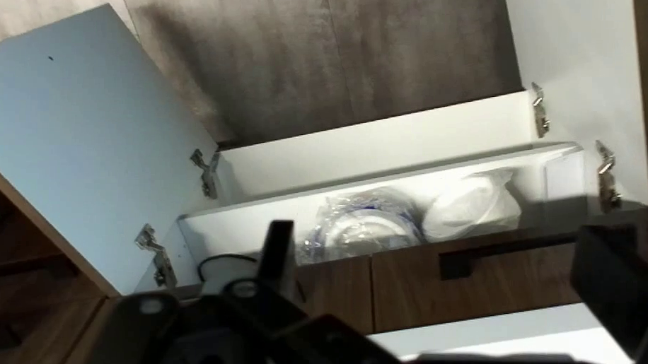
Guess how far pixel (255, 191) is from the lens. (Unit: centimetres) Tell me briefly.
Seen from the camera, pixel (255, 191) lies at a depth of 127.0 centimetres.
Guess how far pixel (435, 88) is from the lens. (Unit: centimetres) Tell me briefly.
Seen from the camera, pixel (435, 88) lies at a depth of 126.8 centimetres.
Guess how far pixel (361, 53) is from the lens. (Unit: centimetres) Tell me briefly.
Seen from the camera, pixel (361, 53) lies at a depth of 124.1 centimetres.
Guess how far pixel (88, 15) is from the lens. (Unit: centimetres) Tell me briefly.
Seen from the camera, pixel (88, 15) lies at a depth of 102.8 centimetres.
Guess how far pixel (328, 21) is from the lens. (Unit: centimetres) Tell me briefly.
Seen from the camera, pixel (328, 21) lies at a depth of 121.4 centimetres.
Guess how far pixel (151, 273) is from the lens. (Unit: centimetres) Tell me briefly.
Seen from the camera, pixel (151, 273) lies at a depth of 83.0 centimetres.
